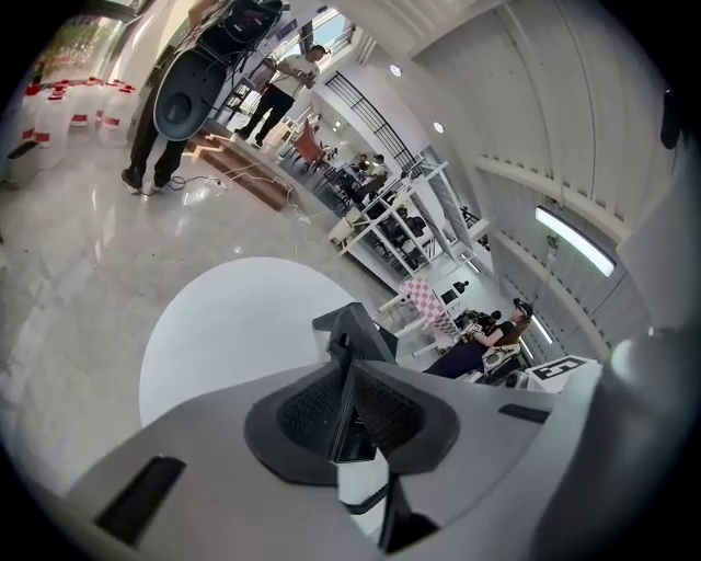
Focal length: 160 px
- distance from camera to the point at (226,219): 1152 mm.
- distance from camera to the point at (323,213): 2519 mm.
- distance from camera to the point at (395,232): 3109 mm.
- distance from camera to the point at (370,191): 3201 mm.
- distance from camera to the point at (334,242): 2600 mm.
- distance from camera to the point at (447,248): 2646 mm.
